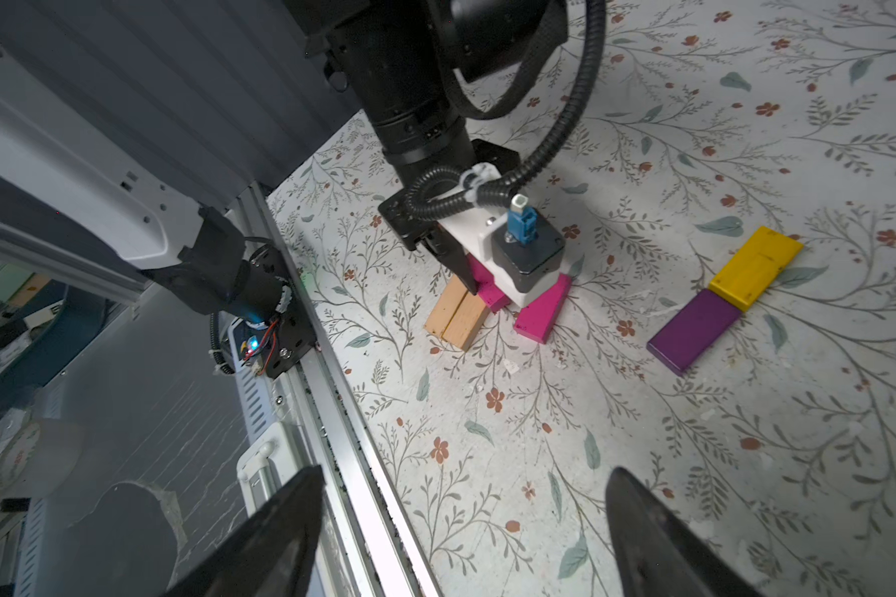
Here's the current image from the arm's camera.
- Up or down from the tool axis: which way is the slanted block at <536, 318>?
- Down
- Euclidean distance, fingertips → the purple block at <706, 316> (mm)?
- 238 mm
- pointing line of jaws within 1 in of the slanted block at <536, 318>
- Nope
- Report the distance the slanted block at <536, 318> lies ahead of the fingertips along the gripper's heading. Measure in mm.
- 194 mm
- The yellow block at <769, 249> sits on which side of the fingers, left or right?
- Right
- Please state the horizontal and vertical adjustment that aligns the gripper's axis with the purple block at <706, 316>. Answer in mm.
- 177 mm right, 37 mm down
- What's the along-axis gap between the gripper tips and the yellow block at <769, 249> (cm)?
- 17.8 cm
